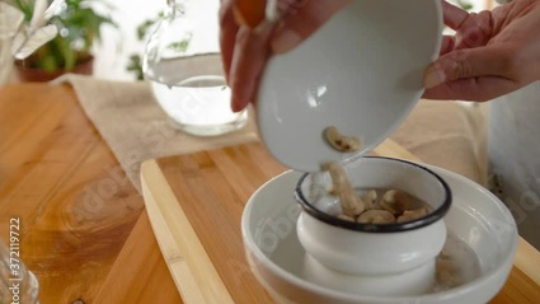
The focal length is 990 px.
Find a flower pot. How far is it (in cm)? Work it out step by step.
Location: (51, 75)
Edge pixels: (17, 73), (92, 68)
Span in pixels = √((92 − 17)² + (73 − 68)²) = 75 px
Actual span ≈ 14.3 cm
Distance from the camera = focal length × actual span ÷ span in pixels = 990 × 14.3 ÷ 75 = 188.8 cm
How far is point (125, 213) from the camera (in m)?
1.053
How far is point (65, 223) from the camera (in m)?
1.026
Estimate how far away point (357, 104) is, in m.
0.873
